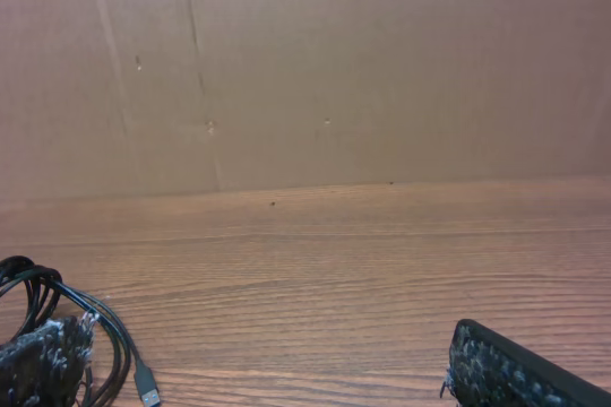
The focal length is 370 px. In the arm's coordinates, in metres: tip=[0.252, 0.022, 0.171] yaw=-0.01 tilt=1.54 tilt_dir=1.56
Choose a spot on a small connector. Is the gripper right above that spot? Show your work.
Small connector: at (147, 390)
Spot straight below the gripper: below the image
Gap right in the image ≈ -0.119 m
Gap up in the image ≈ 0.124 m
Image right, in the arm's axes = (cos(yaw), sin(yaw)) = (cos(-0.01), sin(-0.01)) = (1.000, -0.010)
Image up, in the arm's axes = (-sin(yaw), cos(yaw)) = (0.010, 1.000)
Move = gap right * image right + gap up * image up = -0.119 * (1.000, -0.010) + 0.124 * (0.010, 1.000) = (-0.118, 0.125) m
New position = tip + move = (0.252, 0.022) + (-0.118, 0.125) = (0.134, 0.147) m
Distance to move = sqrt((-0.118)^2 + 0.125^2) = 0.172 m
Lined up (within 0.02 m)? 0.172 >= 0.02, so no
